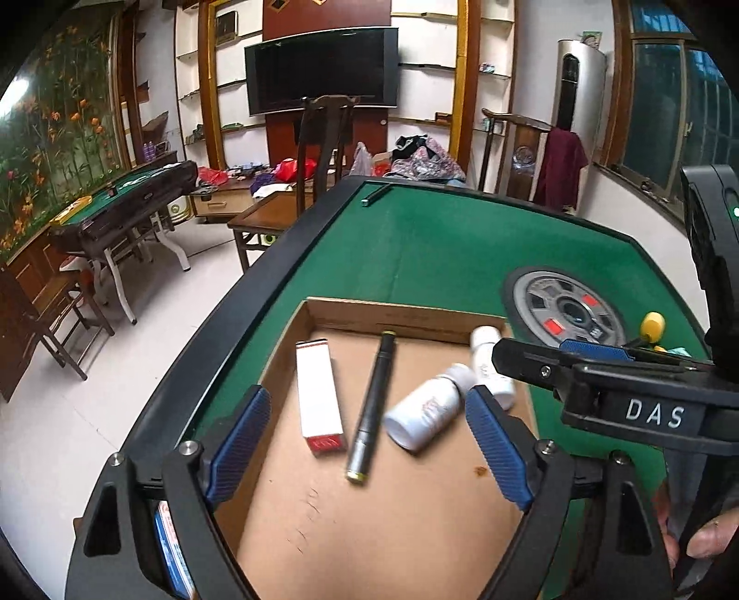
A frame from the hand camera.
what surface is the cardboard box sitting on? a green-topped table with a black rim
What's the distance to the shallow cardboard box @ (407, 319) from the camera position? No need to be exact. around 0.27m
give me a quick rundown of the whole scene An open gripper with blue pads is over a cardboard box holding a white and red carton, a dark pen-like stick and two white bottles. A second gripper arm marked DAS reaches in from the right. Behind are wooden chairs, another green-topped table, a wall-mounted TV and a pile of clothes and bags.
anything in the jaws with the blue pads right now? No, those jaws are open and not gripping anything.
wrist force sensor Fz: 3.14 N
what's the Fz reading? 3.14 N
